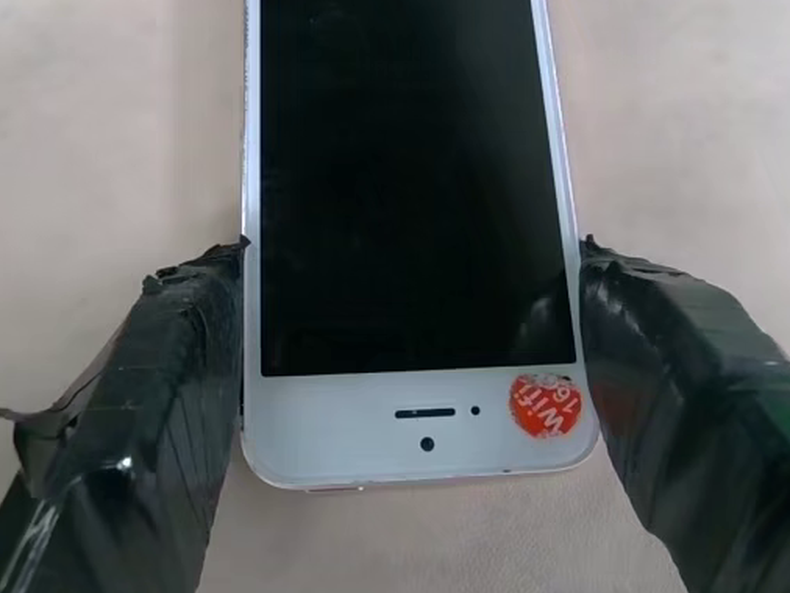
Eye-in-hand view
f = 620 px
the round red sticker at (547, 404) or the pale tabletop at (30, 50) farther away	The pale tabletop.
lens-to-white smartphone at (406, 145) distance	4.1 inches.
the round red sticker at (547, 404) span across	0.4 inches.
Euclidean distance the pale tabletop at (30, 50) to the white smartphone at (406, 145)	3.0 inches.
